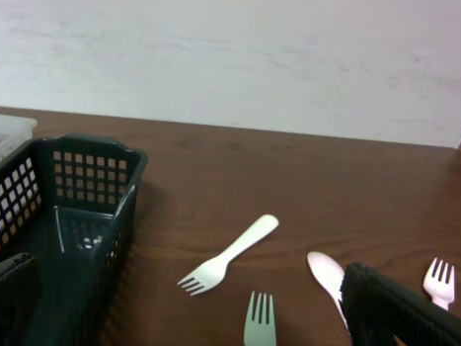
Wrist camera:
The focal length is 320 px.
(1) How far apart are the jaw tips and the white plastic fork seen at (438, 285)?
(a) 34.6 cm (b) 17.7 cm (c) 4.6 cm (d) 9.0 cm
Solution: (a) 34.6 cm
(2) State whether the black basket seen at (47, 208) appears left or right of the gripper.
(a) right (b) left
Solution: (b) left
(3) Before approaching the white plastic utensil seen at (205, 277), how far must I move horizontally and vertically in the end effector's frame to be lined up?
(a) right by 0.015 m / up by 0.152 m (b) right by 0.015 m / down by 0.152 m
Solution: (b) right by 0.015 m / down by 0.152 m
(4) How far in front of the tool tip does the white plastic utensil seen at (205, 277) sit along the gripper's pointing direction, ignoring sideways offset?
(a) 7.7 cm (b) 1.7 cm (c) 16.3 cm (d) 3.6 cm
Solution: (c) 16.3 cm
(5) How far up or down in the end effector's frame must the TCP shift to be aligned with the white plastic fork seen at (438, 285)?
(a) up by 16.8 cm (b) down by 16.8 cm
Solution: (b) down by 16.8 cm
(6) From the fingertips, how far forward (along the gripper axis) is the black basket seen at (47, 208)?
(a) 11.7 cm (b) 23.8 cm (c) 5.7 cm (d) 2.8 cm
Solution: (b) 23.8 cm
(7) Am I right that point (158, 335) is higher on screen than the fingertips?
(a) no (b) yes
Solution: (a) no
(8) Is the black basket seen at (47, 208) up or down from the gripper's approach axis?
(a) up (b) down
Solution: (b) down
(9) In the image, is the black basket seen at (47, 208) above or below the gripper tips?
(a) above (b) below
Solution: (a) above
